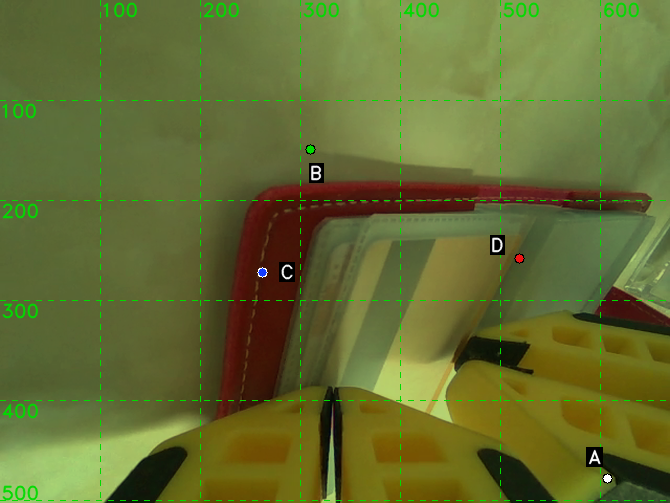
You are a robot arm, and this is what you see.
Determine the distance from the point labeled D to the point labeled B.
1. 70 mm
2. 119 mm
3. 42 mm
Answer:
1
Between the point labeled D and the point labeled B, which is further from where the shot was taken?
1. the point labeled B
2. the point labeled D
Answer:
2
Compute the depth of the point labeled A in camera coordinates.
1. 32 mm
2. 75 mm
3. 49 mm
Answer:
2
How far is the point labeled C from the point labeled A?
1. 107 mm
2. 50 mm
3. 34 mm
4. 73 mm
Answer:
4
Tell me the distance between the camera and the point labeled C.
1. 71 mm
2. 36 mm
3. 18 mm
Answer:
1
